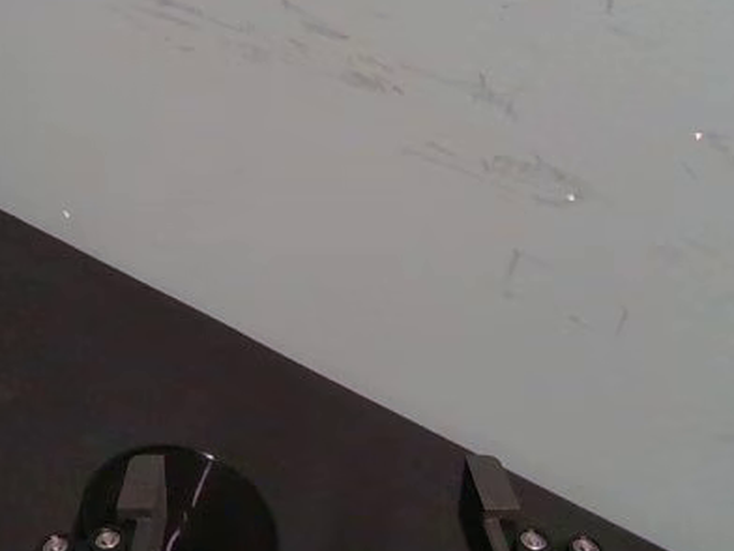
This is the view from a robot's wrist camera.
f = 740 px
* **farthest of the spot at (390, 21) and the spot at (85, 188):** The spot at (85, 188).
* **the spot at (637, 119) camera distance:** 37.4 cm.
* **depth of the spot at (437, 94):** 38.6 cm.
* **d(the spot at (437, 94), the spot at (85, 188)):** 22.3 cm.
* **sensor-to-spot at (521, 445) distance:** 44.5 cm.
* **depth at the spot at (23, 34):** 41.7 cm.
* **the spot at (660, 128) z distance from camera:** 37.4 cm.
